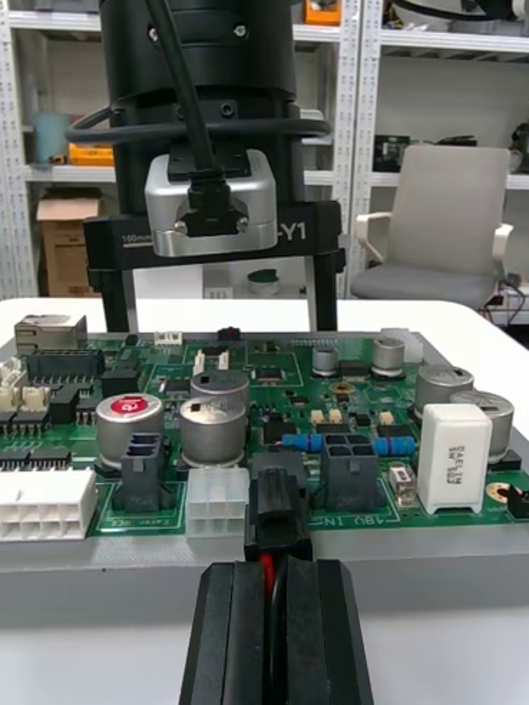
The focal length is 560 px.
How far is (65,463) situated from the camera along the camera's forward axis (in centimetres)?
16.6

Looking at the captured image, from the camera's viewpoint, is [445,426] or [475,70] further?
[475,70]

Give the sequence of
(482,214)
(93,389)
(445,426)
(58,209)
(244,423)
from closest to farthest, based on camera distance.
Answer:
(445,426) → (244,423) → (93,389) → (482,214) → (58,209)

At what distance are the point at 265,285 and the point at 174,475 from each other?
8.293ft

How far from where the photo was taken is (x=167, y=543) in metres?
0.13

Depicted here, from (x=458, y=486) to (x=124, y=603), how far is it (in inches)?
3.26

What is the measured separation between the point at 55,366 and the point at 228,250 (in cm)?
8.8

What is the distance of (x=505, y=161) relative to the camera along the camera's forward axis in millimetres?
1901

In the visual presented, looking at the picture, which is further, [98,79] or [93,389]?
[98,79]

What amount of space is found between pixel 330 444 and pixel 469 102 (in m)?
2.79

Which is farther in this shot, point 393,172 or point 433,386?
point 393,172

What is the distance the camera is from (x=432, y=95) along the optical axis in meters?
2.47

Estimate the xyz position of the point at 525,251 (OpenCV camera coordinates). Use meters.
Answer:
(1.322, -0.513, 2.764)

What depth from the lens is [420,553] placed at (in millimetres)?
126

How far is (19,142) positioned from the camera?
212.5 centimetres

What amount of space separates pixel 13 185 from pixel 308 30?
1.27 m

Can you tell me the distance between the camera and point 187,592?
5.08 inches

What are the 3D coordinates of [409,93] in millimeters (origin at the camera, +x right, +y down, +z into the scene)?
(656, -1176, 2462)

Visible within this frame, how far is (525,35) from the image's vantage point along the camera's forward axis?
213.7 centimetres

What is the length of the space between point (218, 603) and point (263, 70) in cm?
20.5

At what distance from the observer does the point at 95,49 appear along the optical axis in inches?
89.90

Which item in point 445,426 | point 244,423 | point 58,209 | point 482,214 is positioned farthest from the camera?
point 58,209

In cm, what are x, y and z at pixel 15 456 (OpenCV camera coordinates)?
(-7.2, 3.0, 16.7)
